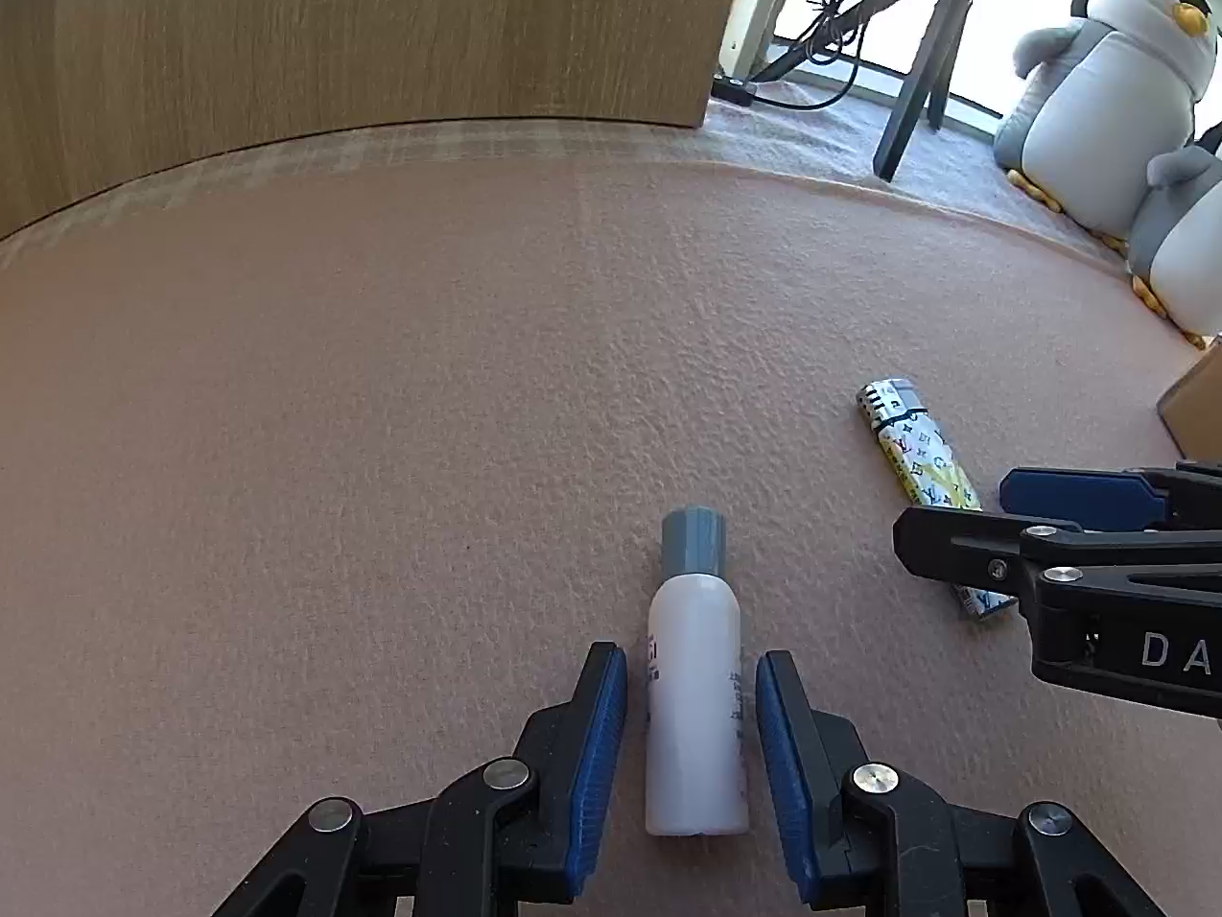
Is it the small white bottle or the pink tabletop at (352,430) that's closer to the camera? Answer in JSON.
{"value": "small white bottle"}
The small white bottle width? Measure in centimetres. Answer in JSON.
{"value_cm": 2.0}
